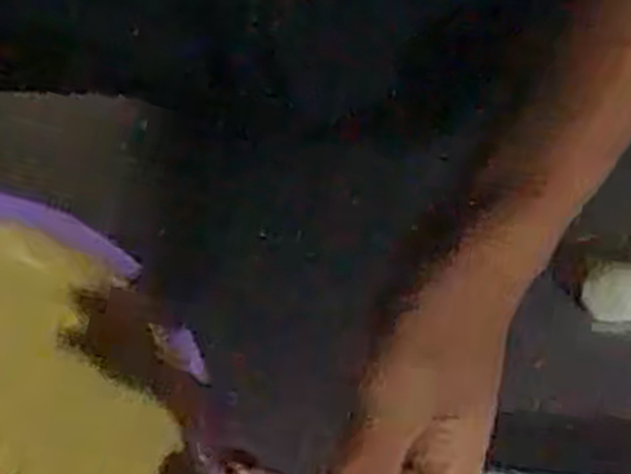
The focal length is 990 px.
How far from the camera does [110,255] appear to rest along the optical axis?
45.1cm

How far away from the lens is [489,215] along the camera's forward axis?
34.9cm

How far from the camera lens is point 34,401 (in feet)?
1.536

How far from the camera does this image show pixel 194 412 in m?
0.442

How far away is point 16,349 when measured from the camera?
47.7 cm
